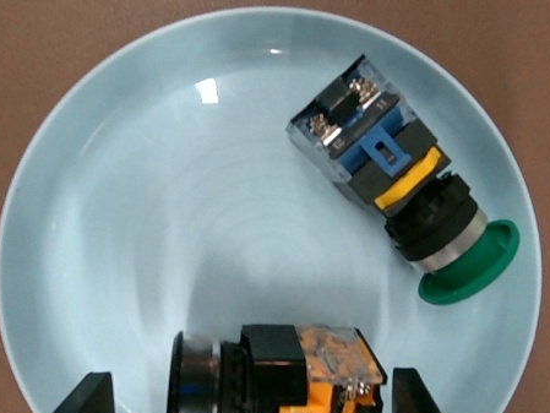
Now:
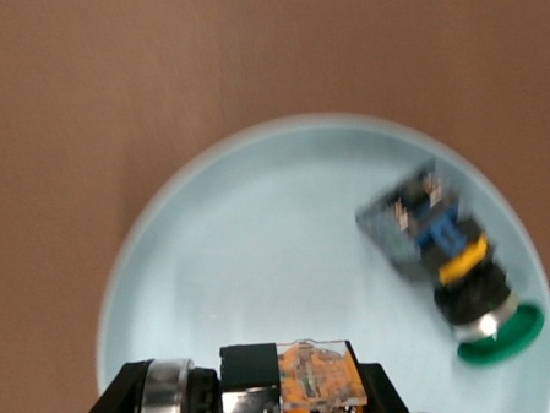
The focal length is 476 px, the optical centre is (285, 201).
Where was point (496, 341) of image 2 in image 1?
[464, 270]
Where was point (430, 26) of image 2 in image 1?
out of view
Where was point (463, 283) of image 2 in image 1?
[410, 207]
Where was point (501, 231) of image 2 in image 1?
[471, 132]
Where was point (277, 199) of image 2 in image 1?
[188, 118]
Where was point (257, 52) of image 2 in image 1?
out of view
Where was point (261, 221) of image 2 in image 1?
[172, 147]
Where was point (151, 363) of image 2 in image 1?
moved
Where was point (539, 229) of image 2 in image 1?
[530, 124]
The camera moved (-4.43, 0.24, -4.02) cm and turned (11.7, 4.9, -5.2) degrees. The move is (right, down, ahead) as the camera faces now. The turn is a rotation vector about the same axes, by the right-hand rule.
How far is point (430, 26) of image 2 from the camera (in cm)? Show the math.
Match in image 1: out of view, so can't triangulate
Depth ≈ 22.8 cm
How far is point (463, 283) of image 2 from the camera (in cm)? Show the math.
Match in image 1: (410, 207)
Lens distortion: small
Without the rotation = (410, 207) rotated by (-11.7, -4.9, 5.2) degrees = (364, 314)
Parallax in x = 364 - 463 = -99 px
Pixels from centre = 364 - 285 = 79 px
Depth = (focal length · move right - pixels from centre · move ahead) / parallax = (476 · (-4.43) - 79 · (-4.02)) / (-99) = (-2108.68 - (-317.58)) / (-99) = -1791.1 / (-99) = 18.1 cm
